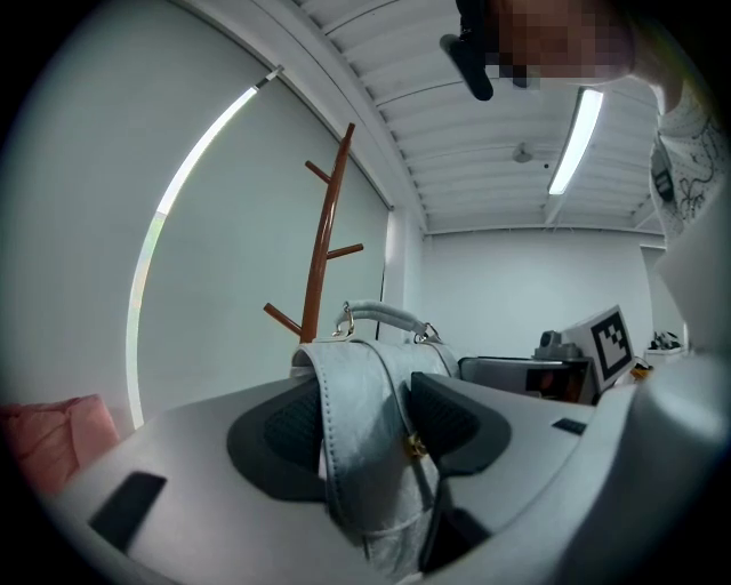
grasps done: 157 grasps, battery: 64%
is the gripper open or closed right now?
closed on the bag
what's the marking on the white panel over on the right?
black and white square fiducial-style marker
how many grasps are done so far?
157 grasps
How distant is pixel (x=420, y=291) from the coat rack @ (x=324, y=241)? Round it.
about 2.3m
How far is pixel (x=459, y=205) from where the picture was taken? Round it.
about 2.2m
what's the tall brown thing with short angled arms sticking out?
a coat rack
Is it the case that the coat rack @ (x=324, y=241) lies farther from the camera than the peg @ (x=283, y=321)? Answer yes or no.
yes
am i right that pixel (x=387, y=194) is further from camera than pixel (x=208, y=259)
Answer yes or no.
yes
